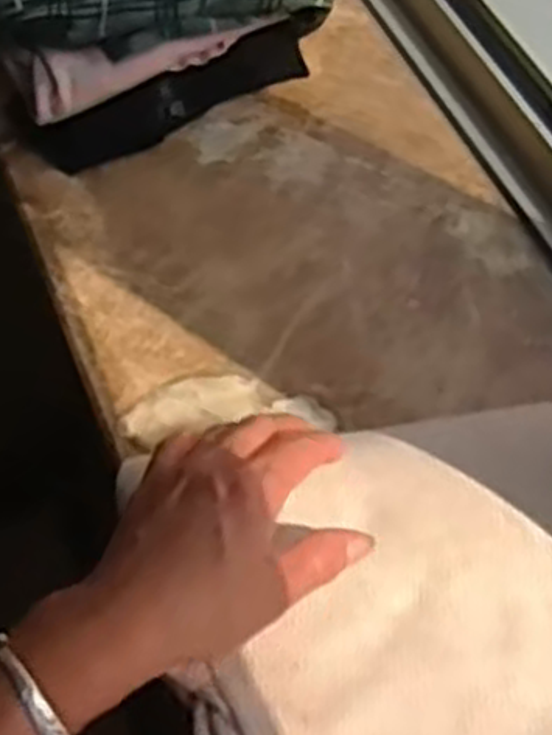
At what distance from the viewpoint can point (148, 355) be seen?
638mm

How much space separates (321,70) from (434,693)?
41.0 centimetres

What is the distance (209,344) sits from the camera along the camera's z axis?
2.111 feet

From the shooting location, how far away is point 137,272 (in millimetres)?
660

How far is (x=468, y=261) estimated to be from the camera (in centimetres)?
66.3

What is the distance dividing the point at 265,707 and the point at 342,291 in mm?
246

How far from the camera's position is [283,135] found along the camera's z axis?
2.334 ft

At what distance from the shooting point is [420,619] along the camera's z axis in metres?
0.54

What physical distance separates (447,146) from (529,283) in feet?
0.37

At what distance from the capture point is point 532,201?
0.68 meters

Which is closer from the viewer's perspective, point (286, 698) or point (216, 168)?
point (286, 698)

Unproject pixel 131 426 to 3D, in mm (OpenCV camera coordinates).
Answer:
(-81, 32, 616)

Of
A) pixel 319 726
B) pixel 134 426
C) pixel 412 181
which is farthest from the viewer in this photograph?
pixel 412 181

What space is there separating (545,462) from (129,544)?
0.720 feet

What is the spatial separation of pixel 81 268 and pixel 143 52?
14.7 centimetres

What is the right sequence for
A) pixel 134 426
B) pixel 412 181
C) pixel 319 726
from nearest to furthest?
pixel 319 726 → pixel 134 426 → pixel 412 181

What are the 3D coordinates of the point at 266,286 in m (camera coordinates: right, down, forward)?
(-0.006, -0.050, 0.660)

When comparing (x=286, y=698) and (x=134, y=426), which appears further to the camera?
(x=134, y=426)

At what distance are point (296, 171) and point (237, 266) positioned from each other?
0.272 ft

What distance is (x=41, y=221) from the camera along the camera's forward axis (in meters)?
0.68

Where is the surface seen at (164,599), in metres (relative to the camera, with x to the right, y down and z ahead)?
(-0.044, 0.089, 0.443)

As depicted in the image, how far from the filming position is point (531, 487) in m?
0.56
